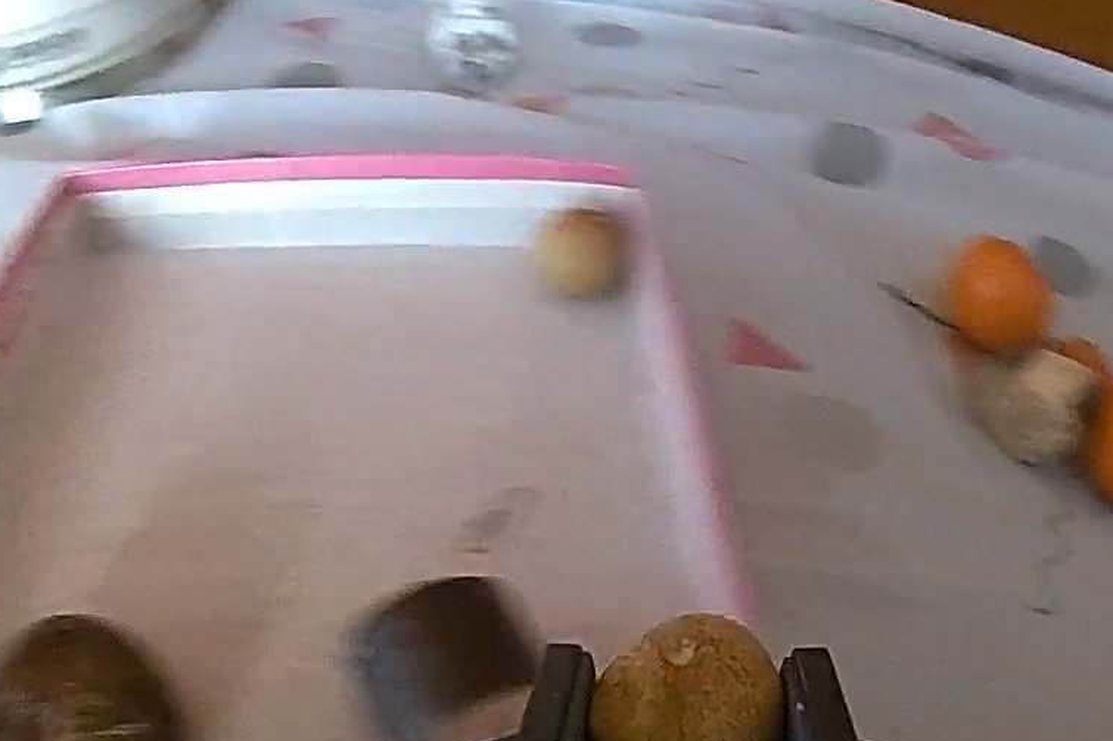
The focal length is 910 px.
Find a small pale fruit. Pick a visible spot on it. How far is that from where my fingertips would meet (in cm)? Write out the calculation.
Where the fingertips would meet: at (677, 667), depth ≈ 13.1 cm
Small pale fruit: at (580, 251), depth ≈ 25.3 cm
Ahead = object depth - fingertip depth = 25.3 - 13.1 = 12.2 cm
Right of the fingertips ≈ -2.8 cm
Down from the fingertips ≈ -8.6 cm
Distance = sqrt(ahead^2 + right^2 + down^2) = sqrt(12.2^2 + (-2.8)^2 + (-8.6)^2) = 15.2 cm
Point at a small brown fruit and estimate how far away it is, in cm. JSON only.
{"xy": [686, 737], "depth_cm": 10.4}
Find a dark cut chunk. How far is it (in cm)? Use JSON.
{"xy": [442, 663], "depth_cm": 14.9}
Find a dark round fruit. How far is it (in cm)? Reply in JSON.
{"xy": [81, 722], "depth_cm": 13.4}
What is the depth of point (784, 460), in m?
0.244
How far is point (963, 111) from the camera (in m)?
0.401
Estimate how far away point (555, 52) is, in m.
0.376
